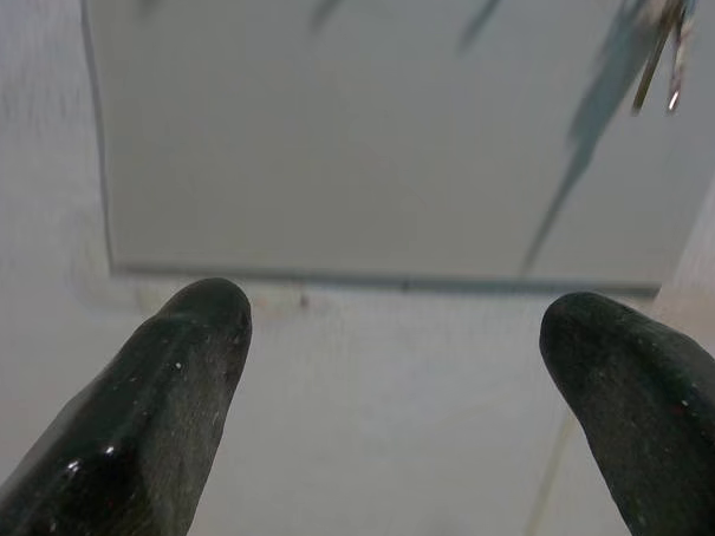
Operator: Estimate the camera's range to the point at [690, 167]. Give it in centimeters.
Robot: The depth is 23.9 centimeters.
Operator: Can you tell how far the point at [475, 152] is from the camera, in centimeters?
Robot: 22.6 centimeters from the camera.
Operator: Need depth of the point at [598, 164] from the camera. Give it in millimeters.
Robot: Depth: 234 millimeters.
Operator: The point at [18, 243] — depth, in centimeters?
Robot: It's 22.8 centimeters away.
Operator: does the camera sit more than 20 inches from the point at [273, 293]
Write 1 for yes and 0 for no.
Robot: 0
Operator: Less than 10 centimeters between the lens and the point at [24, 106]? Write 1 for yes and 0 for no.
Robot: 0
